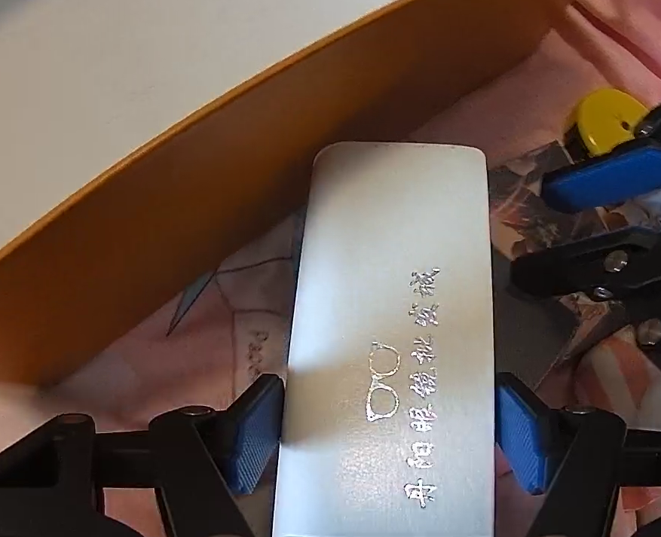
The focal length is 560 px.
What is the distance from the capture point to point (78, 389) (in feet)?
0.642

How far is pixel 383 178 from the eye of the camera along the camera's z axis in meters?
0.166

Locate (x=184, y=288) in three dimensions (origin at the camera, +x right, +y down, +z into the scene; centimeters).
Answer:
(-5.5, 0.7, 20.6)

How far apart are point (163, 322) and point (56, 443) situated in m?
0.122

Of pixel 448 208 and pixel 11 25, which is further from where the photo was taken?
pixel 11 25

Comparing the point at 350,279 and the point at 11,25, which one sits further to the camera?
the point at 11,25

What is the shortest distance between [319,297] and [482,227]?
5.0cm

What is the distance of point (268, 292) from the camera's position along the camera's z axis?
0.213m

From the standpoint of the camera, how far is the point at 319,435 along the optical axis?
13.7 cm

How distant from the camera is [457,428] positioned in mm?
133

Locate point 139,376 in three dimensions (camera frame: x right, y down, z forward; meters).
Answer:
(-0.072, 0.040, 0.201)

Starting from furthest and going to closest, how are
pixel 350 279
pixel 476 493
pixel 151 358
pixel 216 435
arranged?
pixel 151 358, pixel 350 279, pixel 476 493, pixel 216 435

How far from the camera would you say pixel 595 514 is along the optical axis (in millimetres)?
63

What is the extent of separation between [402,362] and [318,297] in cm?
2.9

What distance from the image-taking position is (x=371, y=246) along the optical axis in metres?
0.157

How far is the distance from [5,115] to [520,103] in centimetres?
24.1

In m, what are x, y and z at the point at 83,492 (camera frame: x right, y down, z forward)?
(-0.036, 0.032, 0.072)

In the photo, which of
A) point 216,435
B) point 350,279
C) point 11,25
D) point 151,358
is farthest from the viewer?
point 11,25

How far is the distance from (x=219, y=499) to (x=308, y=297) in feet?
0.274

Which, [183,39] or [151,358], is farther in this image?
[183,39]

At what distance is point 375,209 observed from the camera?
0.162m

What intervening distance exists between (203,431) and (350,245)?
7.5 cm

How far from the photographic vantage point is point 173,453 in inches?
3.39
